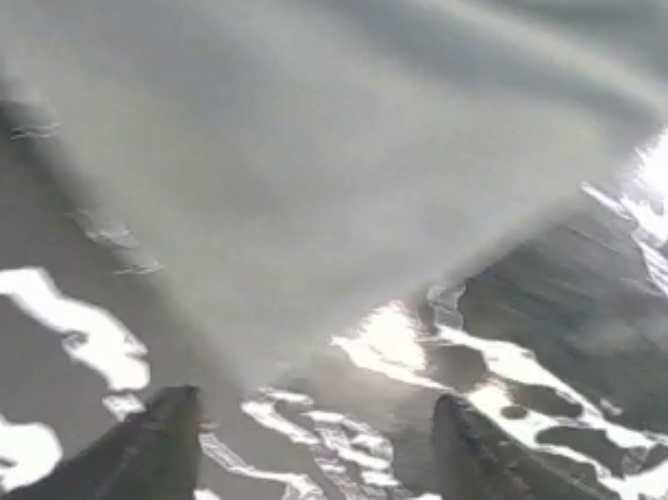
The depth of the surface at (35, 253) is 25.4 cm.
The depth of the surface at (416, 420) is 27.1 cm.
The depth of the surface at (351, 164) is 24.6 cm.
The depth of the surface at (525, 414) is 27.0 cm.
